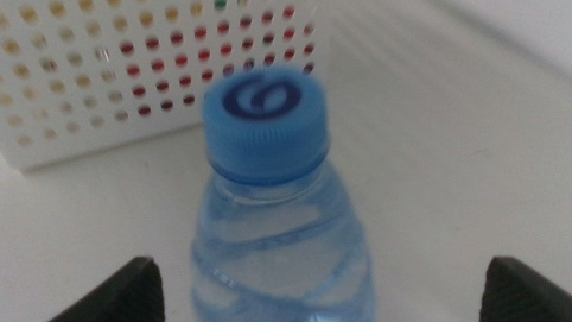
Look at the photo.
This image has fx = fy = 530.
From the camera's viewpoint, the farther of the spot at pixel (20,273) and the spot at pixel (382,4) is the spot at pixel (382,4).
Between the spot at pixel (456,152) and the spot at pixel (419,282), the greater distance from the camera belongs to the spot at pixel (456,152).
Seen from the camera, of the spot at pixel (522,272) and the spot at pixel (483,109) the further one is the spot at pixel (483,109).
By my estimate, the spot at pixel (393,277) is 0.286 metres from the camera.
